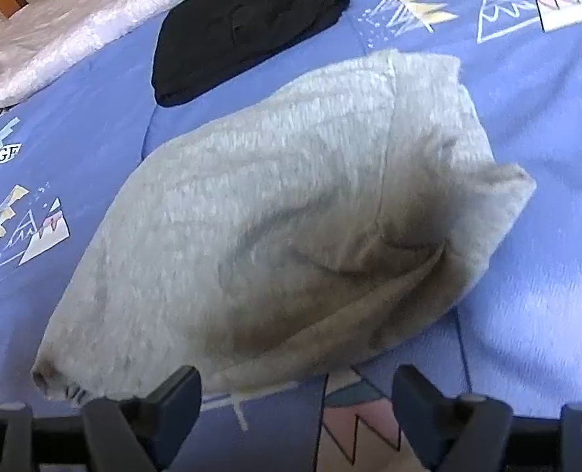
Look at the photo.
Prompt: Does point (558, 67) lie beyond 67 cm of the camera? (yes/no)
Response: No.

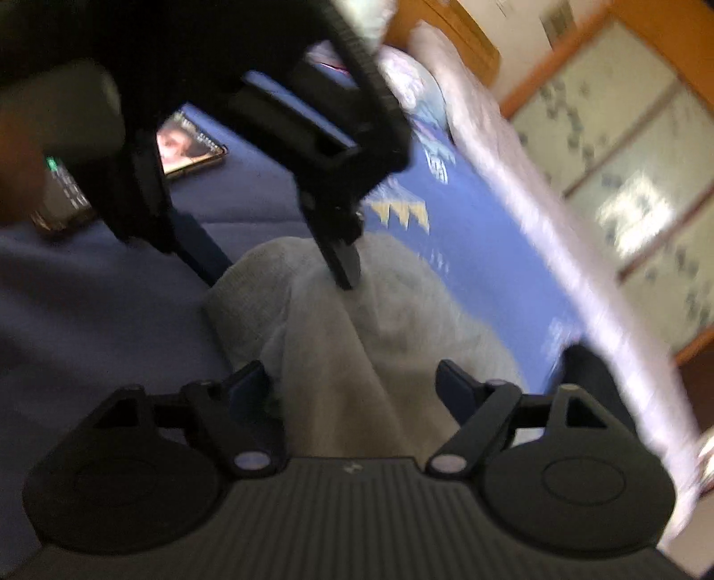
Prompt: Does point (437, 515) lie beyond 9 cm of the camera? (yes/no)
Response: No.

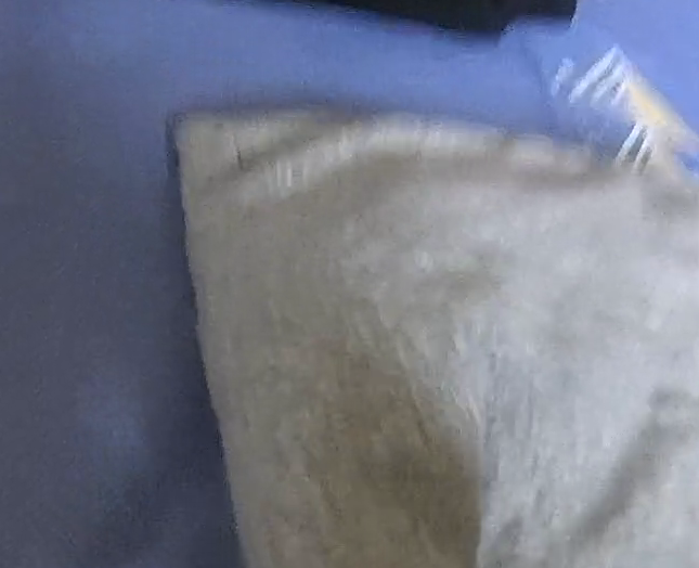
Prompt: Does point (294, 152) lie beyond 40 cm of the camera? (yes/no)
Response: No.

